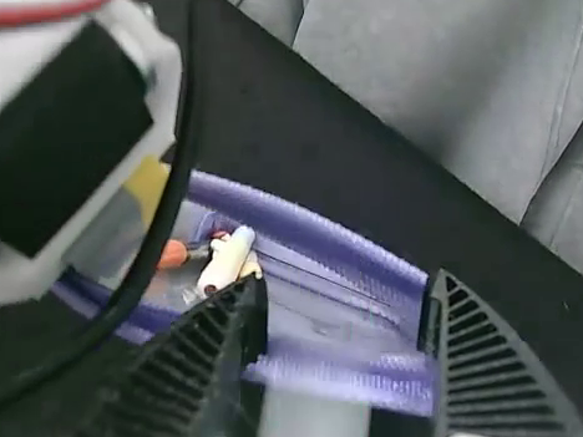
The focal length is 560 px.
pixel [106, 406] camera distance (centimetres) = 9.1
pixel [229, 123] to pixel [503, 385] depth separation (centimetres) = 32.0
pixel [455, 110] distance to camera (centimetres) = 43.7
